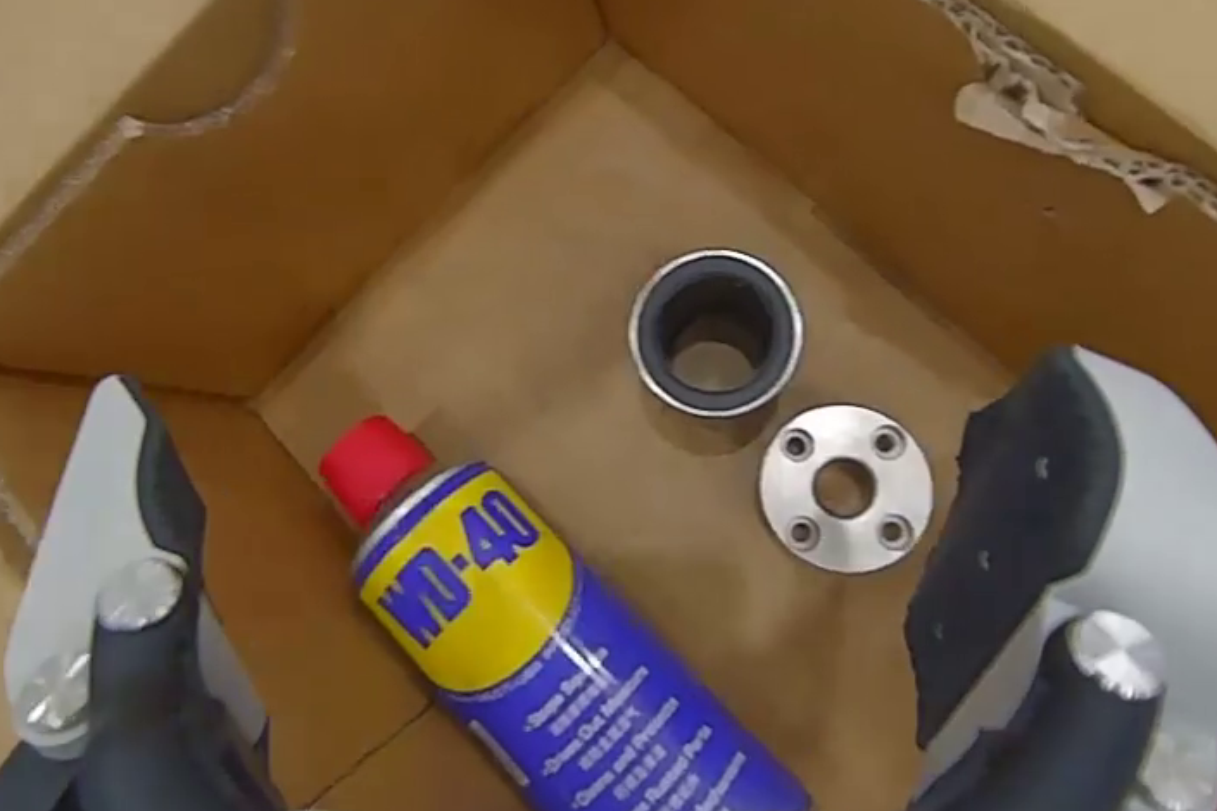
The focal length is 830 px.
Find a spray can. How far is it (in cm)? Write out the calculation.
Position in the image: (630, 760)
Opposite edges: (467, 727), (610, 590)
Size in pixels = √((610 - 467)² + (727 - 590)²) = 198 px
Actual size ≈ 6.0 cm
Distance from the camera = focal length · actual size / size in pixels = 830 · 6.0 / 198 = 25.2 cm
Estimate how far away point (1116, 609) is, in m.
0.07
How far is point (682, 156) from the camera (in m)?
0.33
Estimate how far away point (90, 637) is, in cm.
7.9
